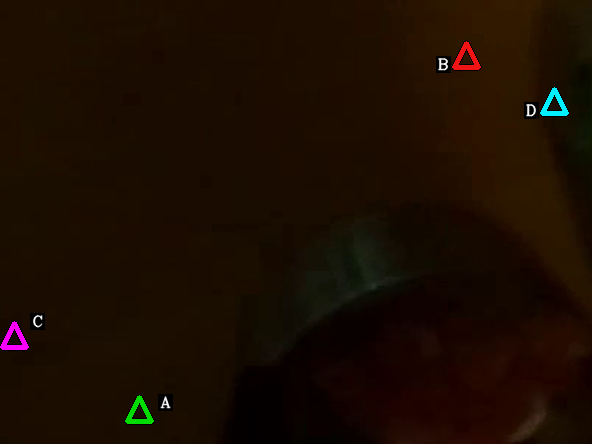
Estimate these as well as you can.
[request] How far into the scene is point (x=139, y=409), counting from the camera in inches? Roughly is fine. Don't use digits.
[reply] nine inches
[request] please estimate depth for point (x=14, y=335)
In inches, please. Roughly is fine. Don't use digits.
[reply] eight inches
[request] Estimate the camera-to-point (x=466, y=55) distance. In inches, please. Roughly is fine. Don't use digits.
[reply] eight inches
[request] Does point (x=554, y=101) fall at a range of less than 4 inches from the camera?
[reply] no
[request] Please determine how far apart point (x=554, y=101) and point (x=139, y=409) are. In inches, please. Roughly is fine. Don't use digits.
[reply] four inches
